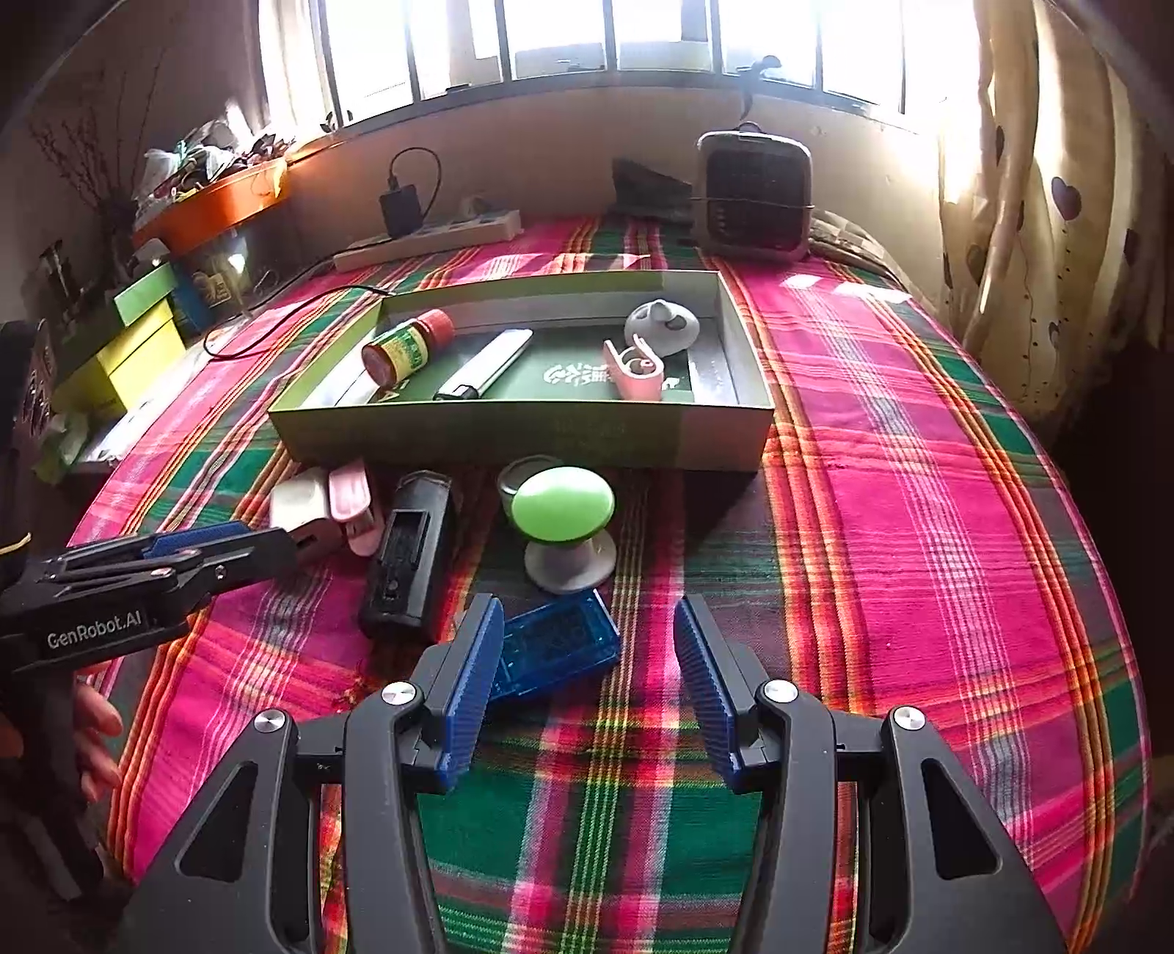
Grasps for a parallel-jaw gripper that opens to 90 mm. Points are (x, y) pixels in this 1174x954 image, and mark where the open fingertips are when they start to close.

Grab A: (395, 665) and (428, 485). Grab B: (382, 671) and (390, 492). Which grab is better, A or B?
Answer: A

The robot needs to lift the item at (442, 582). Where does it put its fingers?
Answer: [[379, 666], [465, 480]]

